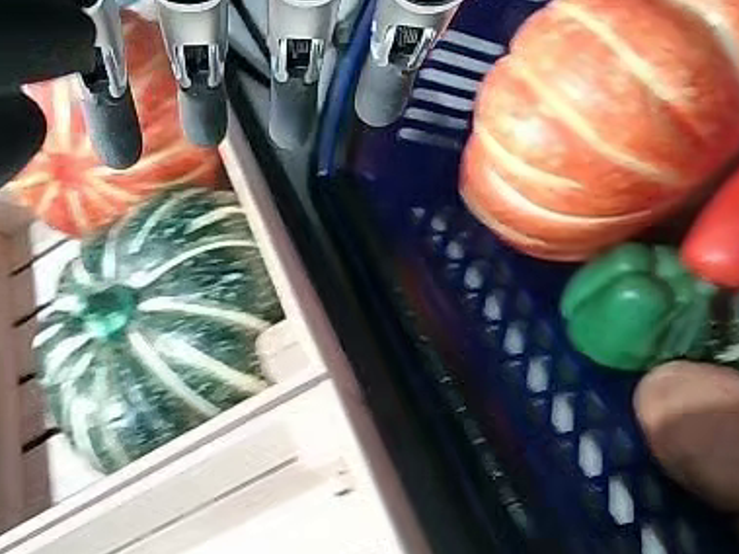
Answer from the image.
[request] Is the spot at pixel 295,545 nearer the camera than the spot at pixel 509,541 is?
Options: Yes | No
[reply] No
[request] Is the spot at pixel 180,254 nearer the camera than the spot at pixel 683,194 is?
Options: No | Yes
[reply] No
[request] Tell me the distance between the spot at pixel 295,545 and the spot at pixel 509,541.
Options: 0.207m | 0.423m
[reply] 0.207m
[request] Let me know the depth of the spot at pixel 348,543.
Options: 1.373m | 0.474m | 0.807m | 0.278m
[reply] 0.474m
